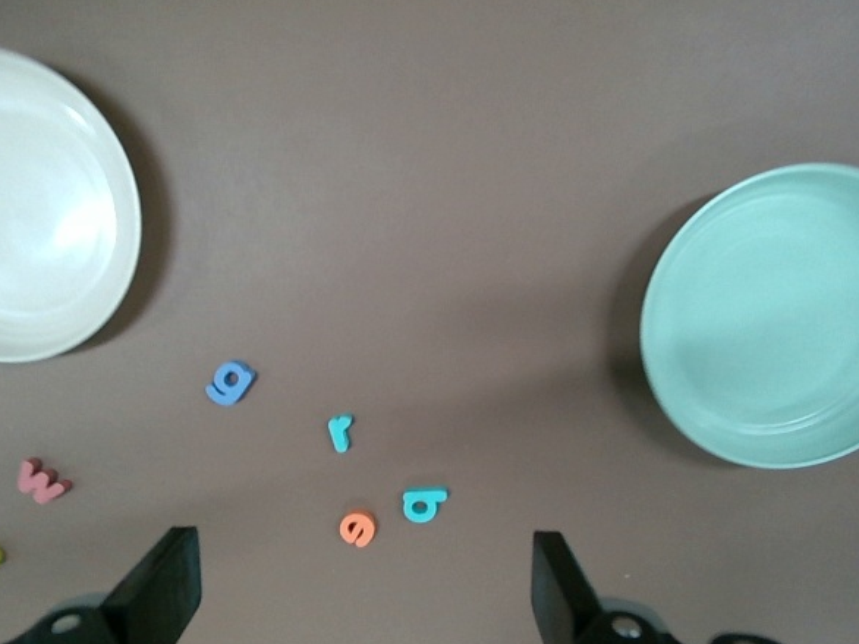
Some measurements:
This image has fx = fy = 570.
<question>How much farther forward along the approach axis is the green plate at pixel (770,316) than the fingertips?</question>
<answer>about 22 cm</answer>
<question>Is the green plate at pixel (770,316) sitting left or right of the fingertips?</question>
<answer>right</answer>
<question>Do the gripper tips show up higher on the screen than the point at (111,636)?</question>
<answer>yes</answer>
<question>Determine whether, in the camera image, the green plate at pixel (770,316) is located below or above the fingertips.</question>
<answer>above</answer>
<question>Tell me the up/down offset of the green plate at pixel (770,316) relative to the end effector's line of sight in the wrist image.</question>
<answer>up: 5 cm</answer>
